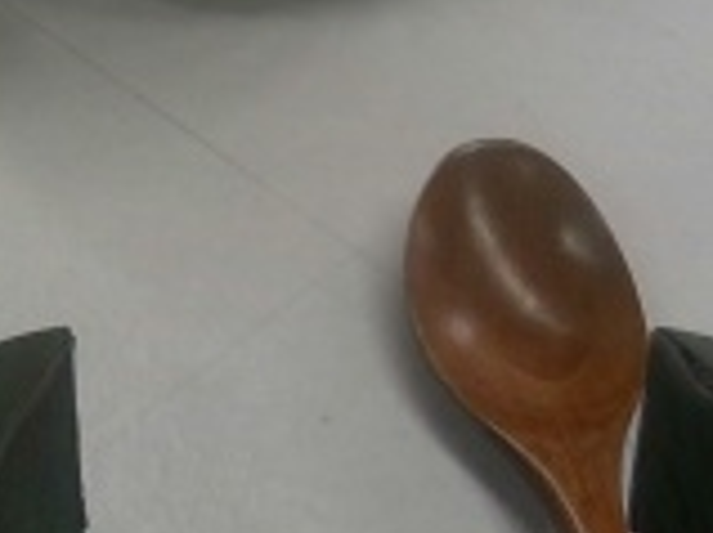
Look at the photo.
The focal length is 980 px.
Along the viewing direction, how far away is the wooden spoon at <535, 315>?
Estimated at 17.2 cm.
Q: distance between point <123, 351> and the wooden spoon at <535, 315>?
About 7.5 cm.
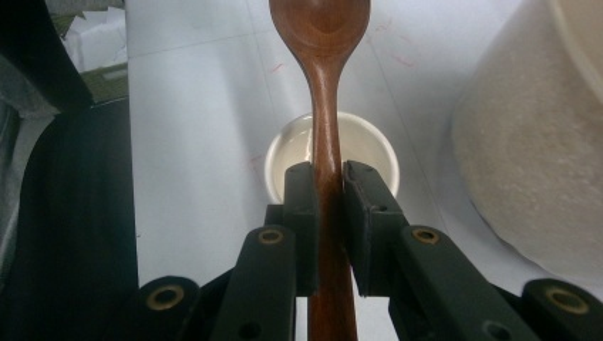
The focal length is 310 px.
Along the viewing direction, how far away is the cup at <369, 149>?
Estimated at 15.6 cm.
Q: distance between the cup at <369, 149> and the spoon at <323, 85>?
About 6.5 cm.
